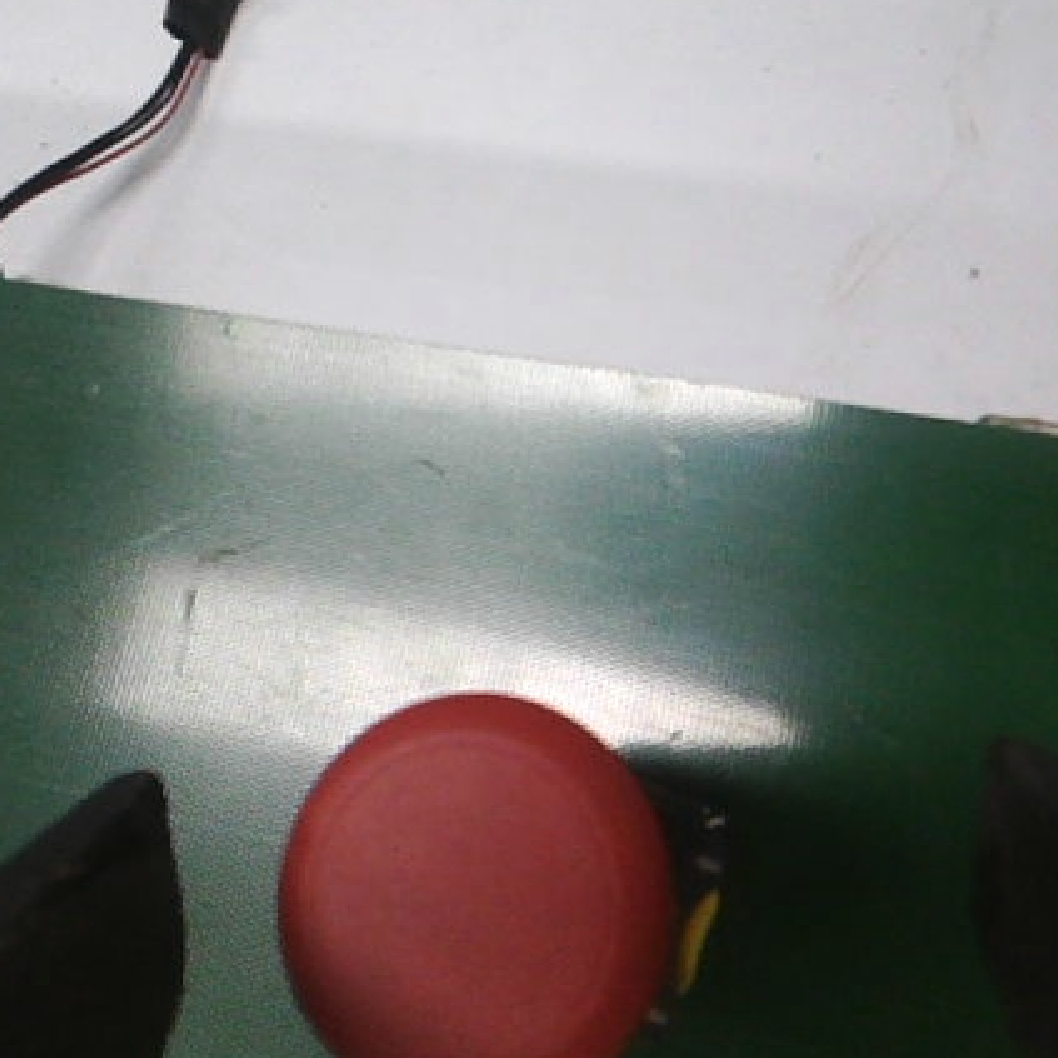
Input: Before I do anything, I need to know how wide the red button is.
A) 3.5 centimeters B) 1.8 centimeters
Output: A
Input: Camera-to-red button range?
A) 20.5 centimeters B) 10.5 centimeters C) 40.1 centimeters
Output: B
